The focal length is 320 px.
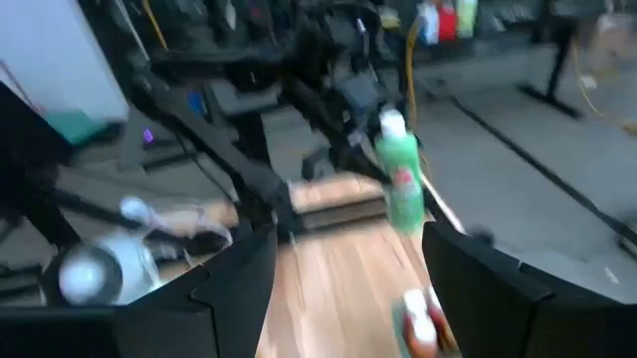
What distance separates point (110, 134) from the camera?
10.543 feet

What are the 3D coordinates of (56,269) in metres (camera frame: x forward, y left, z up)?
(0.466, 0.393, -0.133)

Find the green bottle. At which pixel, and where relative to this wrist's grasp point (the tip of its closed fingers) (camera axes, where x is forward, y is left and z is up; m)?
[402,184], offset (0.302, -0.088, 0.011)

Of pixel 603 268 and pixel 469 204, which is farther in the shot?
pixel 469 204

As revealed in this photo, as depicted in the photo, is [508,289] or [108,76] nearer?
[508,289]

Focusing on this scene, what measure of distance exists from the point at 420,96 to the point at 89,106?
3287 mm

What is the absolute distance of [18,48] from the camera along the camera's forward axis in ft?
8.91

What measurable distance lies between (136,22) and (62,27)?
0.62 metres

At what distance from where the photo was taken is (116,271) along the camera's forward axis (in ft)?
1.59

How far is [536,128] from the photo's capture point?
251.6cm

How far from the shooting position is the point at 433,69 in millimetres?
3633

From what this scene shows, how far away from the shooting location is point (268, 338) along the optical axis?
0.52m

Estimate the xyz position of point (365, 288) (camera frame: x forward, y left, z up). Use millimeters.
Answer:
(581, -73, -198)

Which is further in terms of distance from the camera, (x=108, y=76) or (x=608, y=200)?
(x=108, y=76)

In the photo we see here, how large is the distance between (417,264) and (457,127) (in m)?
2.33

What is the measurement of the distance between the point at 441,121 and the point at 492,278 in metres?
2.93

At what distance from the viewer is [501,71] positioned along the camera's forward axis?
11.476 ft

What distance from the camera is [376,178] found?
1.371ft
